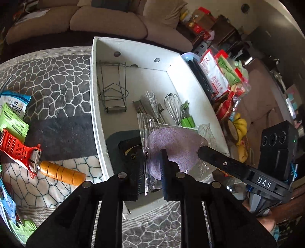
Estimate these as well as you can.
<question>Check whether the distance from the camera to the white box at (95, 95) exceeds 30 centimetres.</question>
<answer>nope</answer>
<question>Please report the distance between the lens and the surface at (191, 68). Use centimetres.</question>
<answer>39.8 centimetres</answer>
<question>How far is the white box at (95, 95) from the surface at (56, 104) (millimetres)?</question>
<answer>147 millimetres</answer>
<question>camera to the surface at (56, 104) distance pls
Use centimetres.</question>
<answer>21.1 centimetres</answer>
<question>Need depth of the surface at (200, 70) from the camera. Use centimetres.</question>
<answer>38.8 centimetres</answer>
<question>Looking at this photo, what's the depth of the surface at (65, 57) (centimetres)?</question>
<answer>26.9 centimetres</answer>
